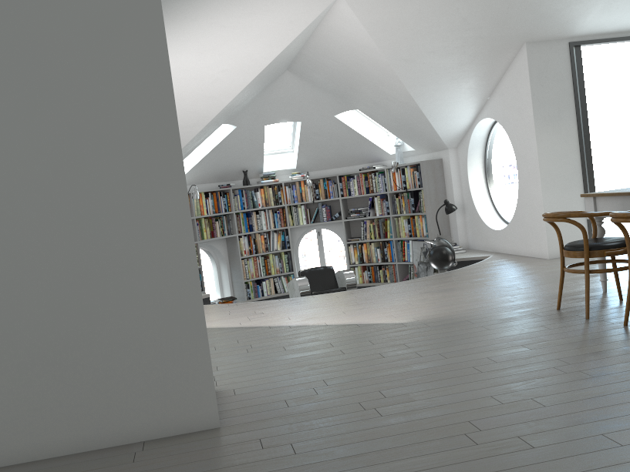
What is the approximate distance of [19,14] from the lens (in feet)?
10.1

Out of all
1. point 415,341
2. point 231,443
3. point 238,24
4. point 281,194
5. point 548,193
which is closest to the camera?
point 231,443

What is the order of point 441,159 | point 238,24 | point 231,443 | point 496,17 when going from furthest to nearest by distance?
point 441,159 → point 496,17 → point 238,24 → point 231,443

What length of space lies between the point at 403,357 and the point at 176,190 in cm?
183

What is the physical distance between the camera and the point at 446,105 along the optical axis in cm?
868

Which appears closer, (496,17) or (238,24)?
(238,24)

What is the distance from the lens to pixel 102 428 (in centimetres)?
321

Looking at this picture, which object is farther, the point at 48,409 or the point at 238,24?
the point at 238,24

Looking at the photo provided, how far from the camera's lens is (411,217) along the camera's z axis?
35.2ft

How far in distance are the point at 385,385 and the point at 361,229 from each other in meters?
8.12

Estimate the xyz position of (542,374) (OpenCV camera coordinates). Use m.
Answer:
(1.17, 0.71, 3.52)

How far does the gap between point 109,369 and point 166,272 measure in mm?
529

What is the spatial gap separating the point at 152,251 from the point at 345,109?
7347mm

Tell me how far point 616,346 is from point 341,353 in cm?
166

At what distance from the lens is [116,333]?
3.21 meters

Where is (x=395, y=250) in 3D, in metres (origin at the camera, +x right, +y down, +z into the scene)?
(1.29, 0.24, 11.05)

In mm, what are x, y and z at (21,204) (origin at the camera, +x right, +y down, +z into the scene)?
(-1346, -145, 3109)

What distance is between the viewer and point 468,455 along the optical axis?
2.62 metres

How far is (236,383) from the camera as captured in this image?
4108 mm

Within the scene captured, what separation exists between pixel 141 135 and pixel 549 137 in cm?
578

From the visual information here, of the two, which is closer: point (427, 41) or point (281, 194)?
point (427, 41)

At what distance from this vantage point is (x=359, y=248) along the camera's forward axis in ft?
37.6

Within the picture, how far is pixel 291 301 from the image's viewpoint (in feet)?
23.2
